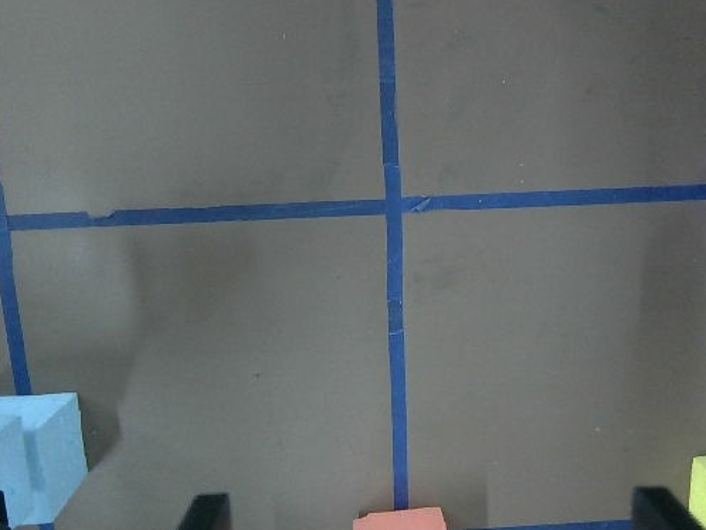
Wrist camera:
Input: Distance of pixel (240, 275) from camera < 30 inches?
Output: Yes
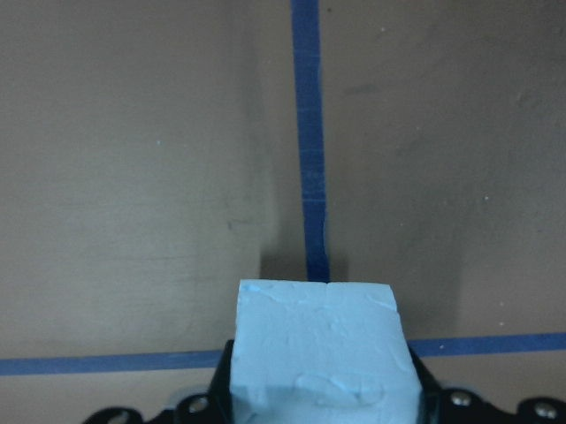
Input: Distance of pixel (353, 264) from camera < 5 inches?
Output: No
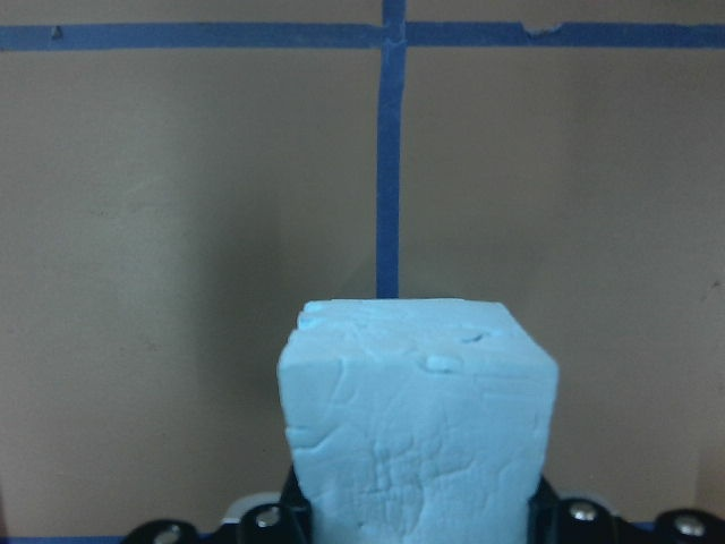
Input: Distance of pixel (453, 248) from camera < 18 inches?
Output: Yes
